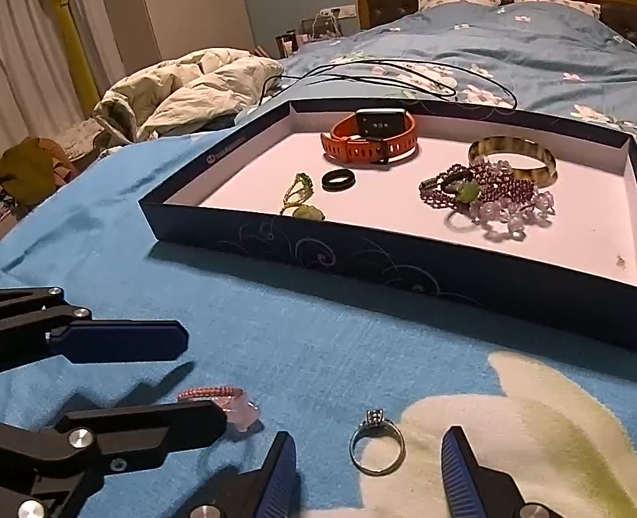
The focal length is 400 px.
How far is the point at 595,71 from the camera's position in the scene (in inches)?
34.11

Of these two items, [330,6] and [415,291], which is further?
[330,6]

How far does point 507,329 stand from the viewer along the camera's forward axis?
0.147 meters

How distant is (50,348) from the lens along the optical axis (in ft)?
0.436

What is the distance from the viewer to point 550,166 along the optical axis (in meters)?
0.232

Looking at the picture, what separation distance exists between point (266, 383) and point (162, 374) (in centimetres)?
5.4

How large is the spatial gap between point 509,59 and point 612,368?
1059 millimetres

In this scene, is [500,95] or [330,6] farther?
[330,6]

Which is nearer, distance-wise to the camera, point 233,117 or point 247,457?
point 247,457

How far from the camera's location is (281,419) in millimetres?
138

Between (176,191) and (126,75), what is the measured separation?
9.165 feet

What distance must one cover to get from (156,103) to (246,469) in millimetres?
948

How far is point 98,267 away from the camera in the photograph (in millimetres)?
265

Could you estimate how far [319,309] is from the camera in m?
0.179

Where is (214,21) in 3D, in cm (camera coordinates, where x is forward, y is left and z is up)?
(240.9, 76.7, 171.6)

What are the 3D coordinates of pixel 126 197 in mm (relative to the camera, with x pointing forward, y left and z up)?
(353, 186, 67)

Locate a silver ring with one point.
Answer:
(378, 443)

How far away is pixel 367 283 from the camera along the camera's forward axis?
18.6 cm
